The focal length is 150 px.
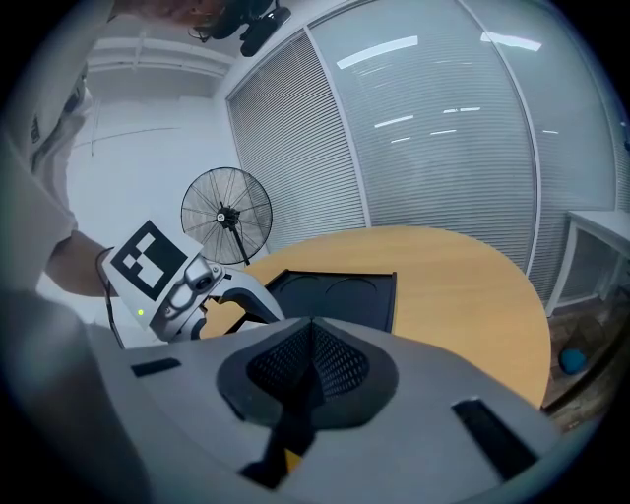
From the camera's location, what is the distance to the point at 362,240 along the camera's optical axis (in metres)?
0.642

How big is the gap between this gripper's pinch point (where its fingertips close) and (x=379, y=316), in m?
0.119

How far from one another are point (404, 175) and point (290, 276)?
794 millimetres

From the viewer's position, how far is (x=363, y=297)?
0.714 feet

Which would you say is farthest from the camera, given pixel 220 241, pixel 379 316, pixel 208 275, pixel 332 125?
pixel 220 241

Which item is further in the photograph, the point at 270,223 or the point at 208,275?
the point at 270,223

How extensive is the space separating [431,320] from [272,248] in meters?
1.454

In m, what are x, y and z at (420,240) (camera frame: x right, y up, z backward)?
(0.400, 0.025, -0.490)

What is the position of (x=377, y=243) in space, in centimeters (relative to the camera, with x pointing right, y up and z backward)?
(25.3, 1.5, -57.2)

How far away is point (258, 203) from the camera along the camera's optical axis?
1.066 m

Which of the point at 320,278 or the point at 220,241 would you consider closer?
the point at 320,278

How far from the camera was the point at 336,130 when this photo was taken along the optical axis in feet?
2.498

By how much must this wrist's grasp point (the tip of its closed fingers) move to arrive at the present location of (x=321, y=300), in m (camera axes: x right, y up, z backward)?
(0.018, -0.036, -0.132)

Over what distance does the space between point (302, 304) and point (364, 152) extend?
2.860 feet

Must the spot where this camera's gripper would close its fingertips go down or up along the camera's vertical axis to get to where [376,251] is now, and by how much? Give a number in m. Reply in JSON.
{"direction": "up", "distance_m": 0.038}

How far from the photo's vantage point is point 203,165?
3.644 feet

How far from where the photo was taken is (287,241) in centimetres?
133.8

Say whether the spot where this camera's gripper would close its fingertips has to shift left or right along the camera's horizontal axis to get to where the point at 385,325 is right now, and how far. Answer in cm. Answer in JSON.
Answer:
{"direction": "right", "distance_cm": 9.2}

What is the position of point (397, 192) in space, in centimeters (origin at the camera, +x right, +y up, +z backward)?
(46.4, 30.9, -74.5)

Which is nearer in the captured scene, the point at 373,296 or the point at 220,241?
the point at 373,296

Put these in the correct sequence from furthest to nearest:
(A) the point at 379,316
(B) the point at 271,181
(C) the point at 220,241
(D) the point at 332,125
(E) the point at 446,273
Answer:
(B) the point at 271,181, (C) the point at 220,241, (D) the point at 332,125, (E) the point at 446,273, (A) the point at 379,316

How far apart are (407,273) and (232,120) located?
187.3 centimetres

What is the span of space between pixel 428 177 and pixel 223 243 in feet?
4.711

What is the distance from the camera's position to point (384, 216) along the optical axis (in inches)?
32.99

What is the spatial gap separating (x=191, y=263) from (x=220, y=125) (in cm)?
183.7

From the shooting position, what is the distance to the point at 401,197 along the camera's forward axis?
745 mm

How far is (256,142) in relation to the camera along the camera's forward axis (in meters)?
1.078
